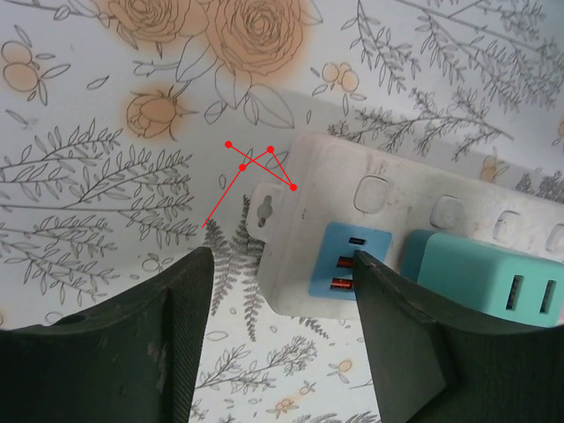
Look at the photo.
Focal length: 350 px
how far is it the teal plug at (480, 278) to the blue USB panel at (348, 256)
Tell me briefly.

About 0.050m, straight-line.

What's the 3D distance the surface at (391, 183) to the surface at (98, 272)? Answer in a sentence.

The distance is about 0.131m.

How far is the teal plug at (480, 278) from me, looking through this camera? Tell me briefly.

Maybe 0.117m.

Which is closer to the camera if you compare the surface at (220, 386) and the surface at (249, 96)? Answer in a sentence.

The surface at (249, 96) is closer to the camera.

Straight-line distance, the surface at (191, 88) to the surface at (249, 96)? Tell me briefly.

0.024m

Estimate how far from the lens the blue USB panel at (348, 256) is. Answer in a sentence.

It's about 0.148m away.

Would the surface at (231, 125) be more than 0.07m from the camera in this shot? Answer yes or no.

yes

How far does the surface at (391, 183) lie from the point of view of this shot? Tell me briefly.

0.145m from the camera.

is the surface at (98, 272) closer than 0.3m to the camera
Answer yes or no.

yes

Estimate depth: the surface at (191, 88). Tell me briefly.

Around 0.140m.

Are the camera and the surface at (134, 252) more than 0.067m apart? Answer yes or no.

yes

